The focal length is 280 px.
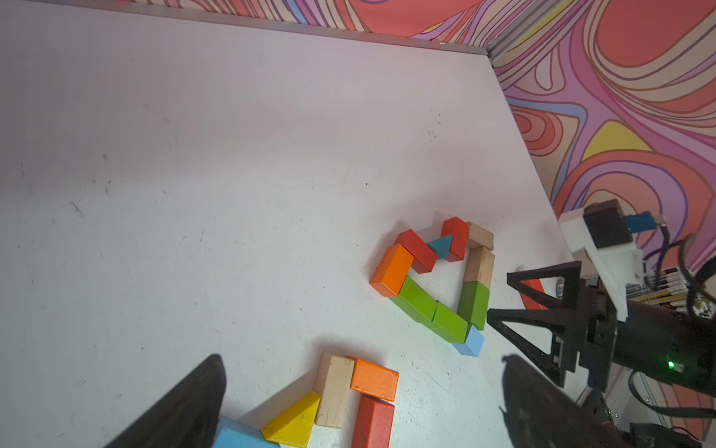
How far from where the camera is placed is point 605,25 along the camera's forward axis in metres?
0.561

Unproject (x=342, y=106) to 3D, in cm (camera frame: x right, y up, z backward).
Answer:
(-2.4, 17.3, -43.1)

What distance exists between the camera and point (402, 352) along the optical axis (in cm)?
37.9

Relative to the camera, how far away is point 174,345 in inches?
10.50

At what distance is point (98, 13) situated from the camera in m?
0.300

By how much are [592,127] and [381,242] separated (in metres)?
0.586

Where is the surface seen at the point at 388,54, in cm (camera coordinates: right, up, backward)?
(5.9, 30.1, -51.5)

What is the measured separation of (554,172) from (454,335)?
554 mm

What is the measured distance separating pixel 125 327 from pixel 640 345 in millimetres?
449

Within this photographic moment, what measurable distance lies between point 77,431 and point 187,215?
18.0cm

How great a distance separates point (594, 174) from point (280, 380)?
75.9 centimetres

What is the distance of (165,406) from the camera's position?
2.87 inches

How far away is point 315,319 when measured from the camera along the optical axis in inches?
13.15

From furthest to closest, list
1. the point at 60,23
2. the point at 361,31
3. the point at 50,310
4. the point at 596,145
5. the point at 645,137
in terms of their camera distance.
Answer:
1. the point at 596,145
2. the point at 645,137
3. the point at 361,31
4. the point at 60,23
5. the point at 50,310

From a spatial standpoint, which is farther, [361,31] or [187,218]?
[361,31]

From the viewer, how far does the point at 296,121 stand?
0.384m

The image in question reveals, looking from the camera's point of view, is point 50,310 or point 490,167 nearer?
point 50,310

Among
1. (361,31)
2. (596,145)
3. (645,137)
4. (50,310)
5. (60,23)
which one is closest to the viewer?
(50,310)

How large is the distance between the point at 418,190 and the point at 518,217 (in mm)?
268

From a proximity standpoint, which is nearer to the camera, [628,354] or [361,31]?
[628,354]

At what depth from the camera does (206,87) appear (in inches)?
13.24

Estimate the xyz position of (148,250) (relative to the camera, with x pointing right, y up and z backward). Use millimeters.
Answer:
(-204, -23, -273)

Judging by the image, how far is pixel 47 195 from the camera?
9.75 inches
